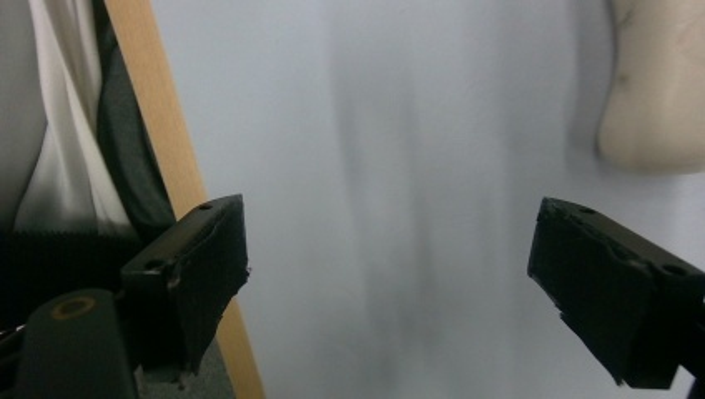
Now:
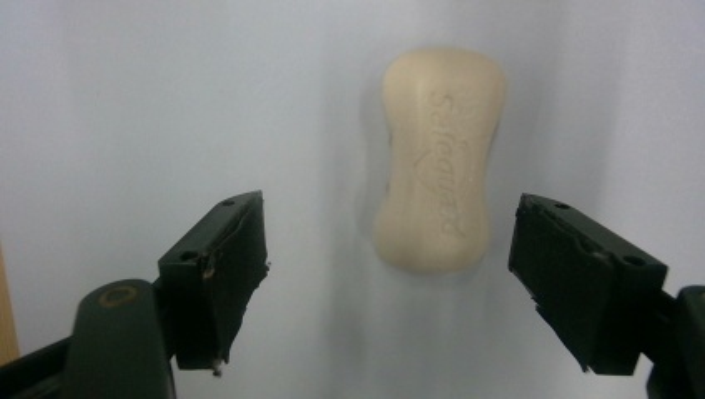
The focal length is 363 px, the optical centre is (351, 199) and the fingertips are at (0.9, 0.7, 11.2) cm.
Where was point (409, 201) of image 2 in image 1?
[666, 87]
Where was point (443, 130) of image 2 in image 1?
out of view
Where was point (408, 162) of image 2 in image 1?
[661, 40]
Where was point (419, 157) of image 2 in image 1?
[686, 26]
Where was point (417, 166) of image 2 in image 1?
[677, 41]
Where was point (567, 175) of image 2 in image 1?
out of view
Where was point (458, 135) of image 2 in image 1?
out of view
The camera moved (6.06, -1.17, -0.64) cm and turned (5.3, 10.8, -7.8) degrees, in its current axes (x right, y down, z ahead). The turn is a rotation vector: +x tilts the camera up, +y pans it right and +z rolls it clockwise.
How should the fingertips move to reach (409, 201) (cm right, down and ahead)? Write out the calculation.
In image 1: (666, 87)
Lens distortion: small
Corrected for the turn = (666, 87) rotated by (-5.3, -10.8, 7.8) degrees = (566, 168)
Parallax in x = 566 − 409 = 157 px
Pixels from centre = 566 − 351 = 215 px
Depth = (focal length × move right − pixels from centre × move ahead) / parallax = (363 × 6.06 − 215 × (-0.64)) / 157 = (2199.78 − (-137.6)) / 157 = 2337.38 / 157 = 14.9 cm
Right of the camera = (x − centre x) × depth / focal length = (409 − 351) × 14.9 / 363 = 2.4 cm
Down from the camera = (y − centre y) × depth / focal length = (201 − 199) × 14.9 / 363 = 0.1 cm
From the fingertips = (right, down, depth) − fingertips = (2.4, 0.1, 14.9) − (0.9, 0.7, 11.2) = (1.5, -0.6, 3.7) cm
Would the fingertips close on that exact spot? no
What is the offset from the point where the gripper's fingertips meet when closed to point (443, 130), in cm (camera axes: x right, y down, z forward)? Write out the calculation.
In image 1: out of view, so can't triangulate
Estimated depth ≈ 13.7 cm
Right of the camera = (x − centre x) × depth / focal length = (443 − 351) × 13.7 / 363 = 3.5 cm
Down from the camera = (y − centre y) × depth / focal length = (130 − 199) × 13.7 / 363 = -2.6 cm
From the fingertips = (right, down, depth) − fingertips = (3.5, -2.6, 13.7) − (0.9, 0.7, 11.2) = (2.6, -3.3, 2.5) cm
Would the fingertips close on that exact spot? no
